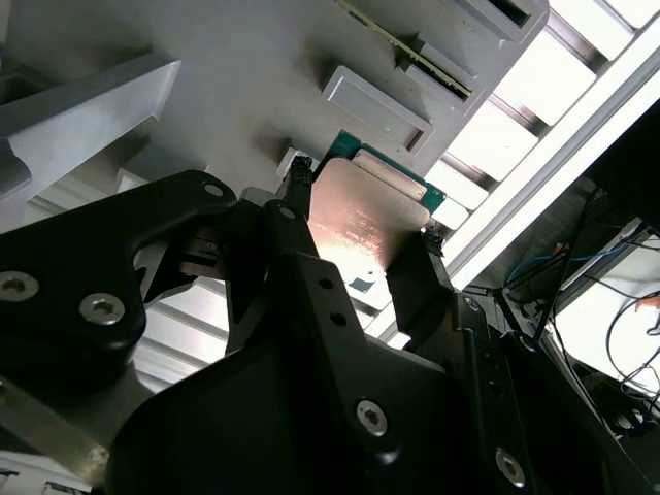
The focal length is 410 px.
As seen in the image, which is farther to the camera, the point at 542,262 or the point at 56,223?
the point at 542,262

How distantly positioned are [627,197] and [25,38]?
115.5 centimetres

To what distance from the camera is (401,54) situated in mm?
199

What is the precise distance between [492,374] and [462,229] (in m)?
0.18

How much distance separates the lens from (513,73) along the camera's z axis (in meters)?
0.21

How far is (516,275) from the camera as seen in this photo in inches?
51.51

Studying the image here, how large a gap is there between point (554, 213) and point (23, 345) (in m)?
1.37

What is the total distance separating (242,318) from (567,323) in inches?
55.13

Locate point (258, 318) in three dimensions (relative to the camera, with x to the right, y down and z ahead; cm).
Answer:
(-1.6, 1.7, 9.4)

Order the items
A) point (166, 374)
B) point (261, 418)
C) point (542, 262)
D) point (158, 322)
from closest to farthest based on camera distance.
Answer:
point (261, 418)
point (158, 322)
point (166, 374)
point (542, 262)

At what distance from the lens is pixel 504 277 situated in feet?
4.43

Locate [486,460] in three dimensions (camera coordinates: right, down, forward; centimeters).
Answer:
(2.6, 3.5, 6.6)

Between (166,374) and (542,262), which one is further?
(542,262)

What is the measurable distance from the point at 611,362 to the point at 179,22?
1624 millimetres

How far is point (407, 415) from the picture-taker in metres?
0.07

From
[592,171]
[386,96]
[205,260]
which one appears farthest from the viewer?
[592,171]

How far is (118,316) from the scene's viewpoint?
2.58 inches

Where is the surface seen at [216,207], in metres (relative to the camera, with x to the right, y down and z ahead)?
(-0.028, -0.010, 0.103)

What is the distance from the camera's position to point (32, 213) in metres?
0.26

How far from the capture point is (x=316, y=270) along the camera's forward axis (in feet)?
0.29

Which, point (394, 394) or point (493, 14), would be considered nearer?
point (394, 394)

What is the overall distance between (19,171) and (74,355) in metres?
0.06

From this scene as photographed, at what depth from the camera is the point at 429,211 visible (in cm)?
15.5
